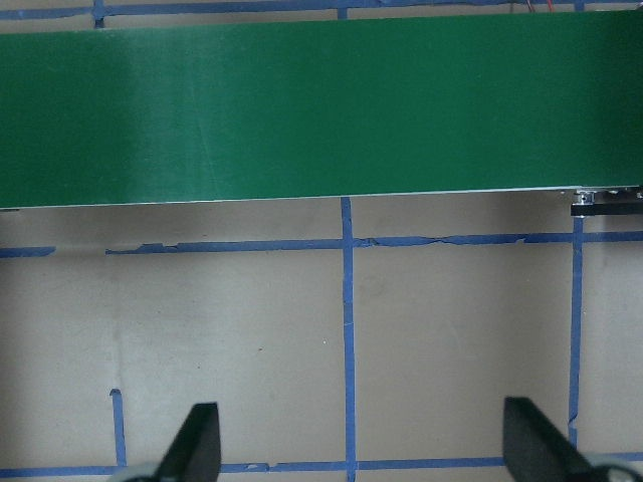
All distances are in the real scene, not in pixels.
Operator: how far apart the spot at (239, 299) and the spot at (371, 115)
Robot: 9.0in
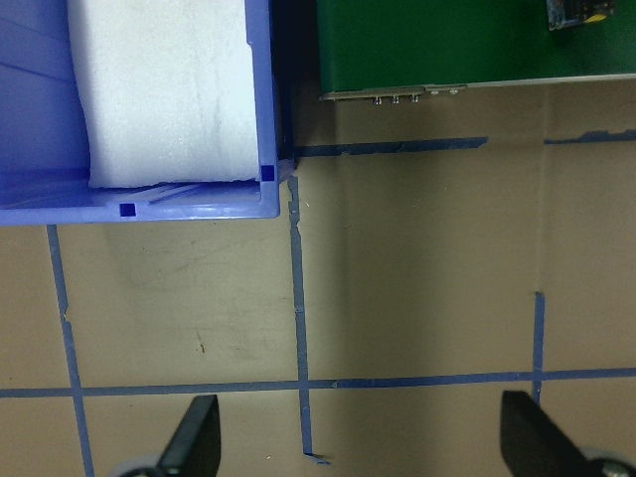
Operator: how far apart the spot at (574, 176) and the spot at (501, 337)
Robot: 6.8in
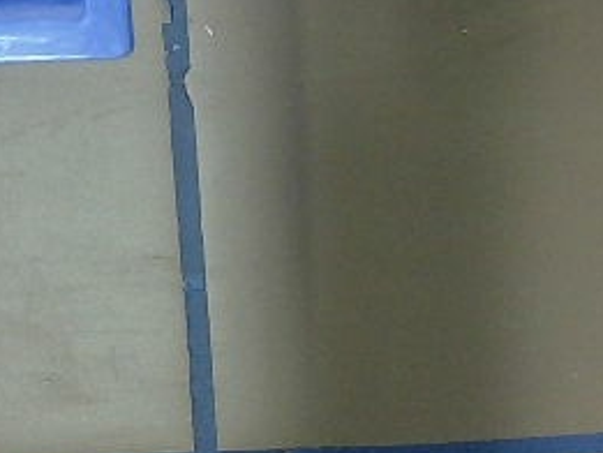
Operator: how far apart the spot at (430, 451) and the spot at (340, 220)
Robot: 4.4in
